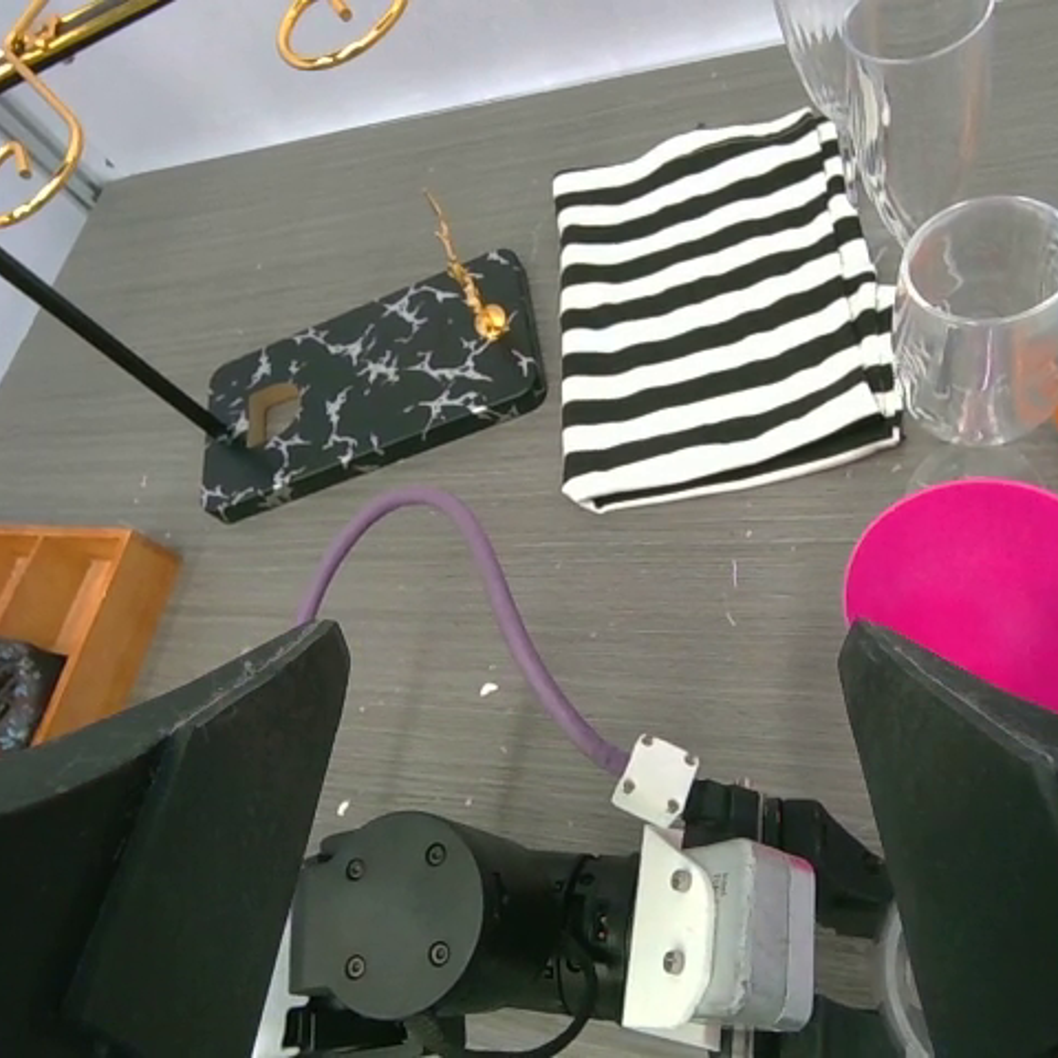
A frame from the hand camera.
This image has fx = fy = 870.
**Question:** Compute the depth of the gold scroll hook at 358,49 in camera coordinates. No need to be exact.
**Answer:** It's roughly 32 centimetres from the lens.

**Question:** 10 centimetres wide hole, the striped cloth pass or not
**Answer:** No.

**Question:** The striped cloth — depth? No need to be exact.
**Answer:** 54 centimetres from the camera.

